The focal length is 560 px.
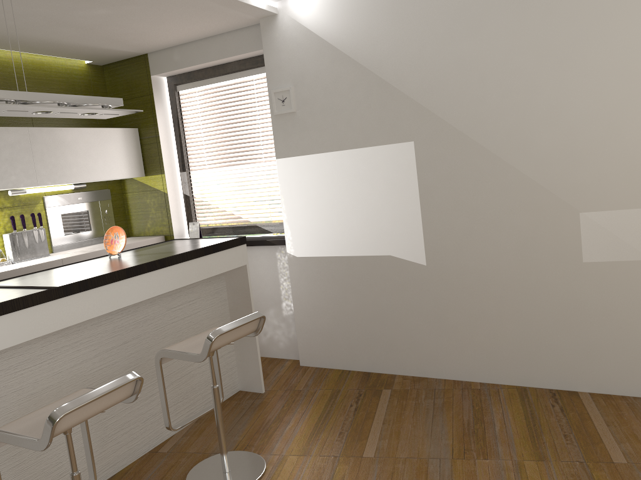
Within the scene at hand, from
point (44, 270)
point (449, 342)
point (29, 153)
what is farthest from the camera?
point (29, 153)

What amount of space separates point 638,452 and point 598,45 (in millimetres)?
2158

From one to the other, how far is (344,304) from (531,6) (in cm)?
230

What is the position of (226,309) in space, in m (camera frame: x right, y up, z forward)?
(-0.67, -0.49, 3.94)

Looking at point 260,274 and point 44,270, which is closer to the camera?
point 44,270

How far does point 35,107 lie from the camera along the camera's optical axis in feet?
8.83

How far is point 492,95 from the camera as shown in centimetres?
339

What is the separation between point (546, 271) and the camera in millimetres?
3417

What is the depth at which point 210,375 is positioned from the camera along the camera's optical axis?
3773 mm

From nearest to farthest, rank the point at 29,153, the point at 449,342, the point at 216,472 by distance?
the point at 216,472 < the point at 449,342 < the point at 29,153

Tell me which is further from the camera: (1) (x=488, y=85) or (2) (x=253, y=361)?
(2) (x=253, y=361)

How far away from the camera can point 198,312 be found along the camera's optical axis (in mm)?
3688

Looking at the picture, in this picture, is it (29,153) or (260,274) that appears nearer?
(29,153)

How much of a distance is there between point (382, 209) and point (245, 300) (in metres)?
1.15

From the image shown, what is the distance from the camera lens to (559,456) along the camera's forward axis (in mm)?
2764

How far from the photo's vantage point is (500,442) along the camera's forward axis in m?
2.96

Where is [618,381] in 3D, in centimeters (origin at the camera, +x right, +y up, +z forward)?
(179, -85, 333)

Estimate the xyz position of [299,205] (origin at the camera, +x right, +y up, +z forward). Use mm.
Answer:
(-158, 262, 4180)

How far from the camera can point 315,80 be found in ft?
12.9

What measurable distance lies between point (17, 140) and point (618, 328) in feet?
13.7

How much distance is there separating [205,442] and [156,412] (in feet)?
1.13

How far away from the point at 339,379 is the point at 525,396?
1.29m

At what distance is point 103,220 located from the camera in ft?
16.3
